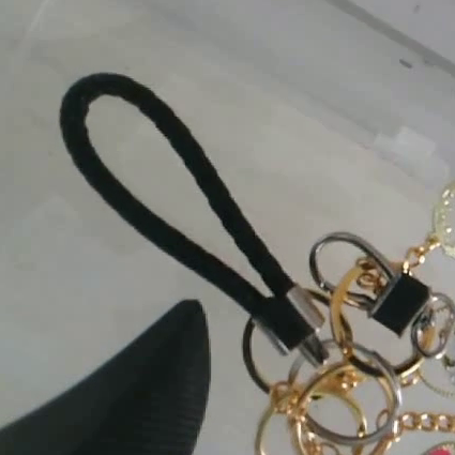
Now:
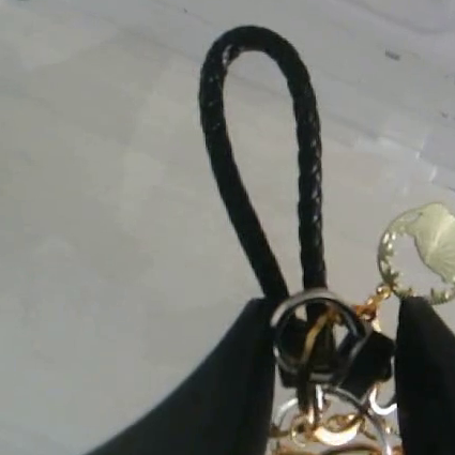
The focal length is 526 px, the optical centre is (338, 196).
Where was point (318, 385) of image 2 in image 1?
moved
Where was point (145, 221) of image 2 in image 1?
[153, 194]
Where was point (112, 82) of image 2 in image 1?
[134, 57]
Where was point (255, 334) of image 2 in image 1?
on the gripper
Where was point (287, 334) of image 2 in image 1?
on the gripper
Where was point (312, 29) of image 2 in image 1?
[333, 30]
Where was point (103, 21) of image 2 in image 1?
out of view
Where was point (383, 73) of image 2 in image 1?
[395, 79]
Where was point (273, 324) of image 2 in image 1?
on the gripper
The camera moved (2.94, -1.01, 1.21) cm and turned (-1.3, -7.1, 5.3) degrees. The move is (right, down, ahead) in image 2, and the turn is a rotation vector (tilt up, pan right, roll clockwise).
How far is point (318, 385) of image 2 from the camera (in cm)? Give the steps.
In image 1: it moved, so can't triangulate
Depth by eye ≈ 11.1 cm
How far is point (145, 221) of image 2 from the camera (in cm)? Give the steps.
In image 1: (153, 194)
Lens distortion: small
With the camera's turn undone = (153, 194) rotated by (1.3, 7.1, -5.3) degrees = (223, 196)
Parallax in x = 223 − 145 = 78 px
Pixels from centre = 223 − 338 = -115 px
Depth = (focal length × move right − pixels from centre × move ahead) / parallax = (526 × 2.94 − (-115) × 1.21) / 78 = (1546.44 − (-139.15)) / 78 = 1685.59 / 78 = 21.6 cm
